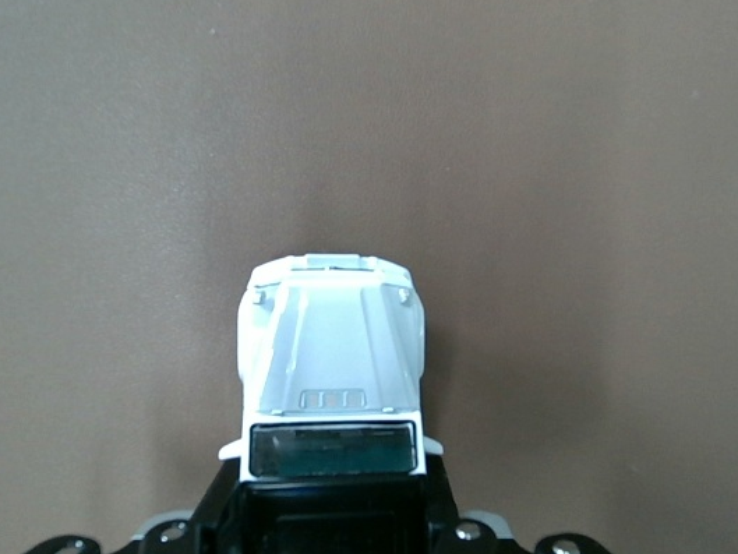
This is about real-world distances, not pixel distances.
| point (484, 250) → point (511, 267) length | 1.1 cm |
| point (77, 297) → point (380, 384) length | 9.8 cm |
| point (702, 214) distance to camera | 18.4 cm |
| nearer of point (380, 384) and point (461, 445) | point (380, 384) |
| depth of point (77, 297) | 16.3 cm |
